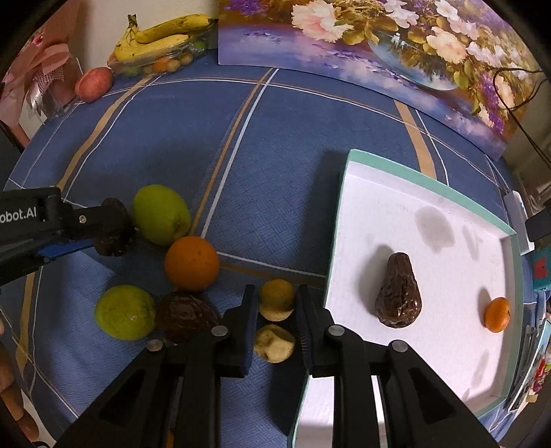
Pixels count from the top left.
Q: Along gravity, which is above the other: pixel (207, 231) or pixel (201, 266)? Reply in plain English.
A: Pixel (201, 266) is higher.
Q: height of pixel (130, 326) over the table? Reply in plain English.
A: Its height is 29 mm.
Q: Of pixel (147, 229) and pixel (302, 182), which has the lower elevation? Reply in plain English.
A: It's pixel (302, 182).
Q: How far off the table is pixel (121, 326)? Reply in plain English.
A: Its height is 30 mm.
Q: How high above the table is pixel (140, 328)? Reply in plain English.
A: It's 23 mm up.
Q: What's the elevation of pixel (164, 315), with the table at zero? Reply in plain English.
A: Its height is 25 mm.
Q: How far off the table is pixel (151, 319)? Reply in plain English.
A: It's 19 mm up.
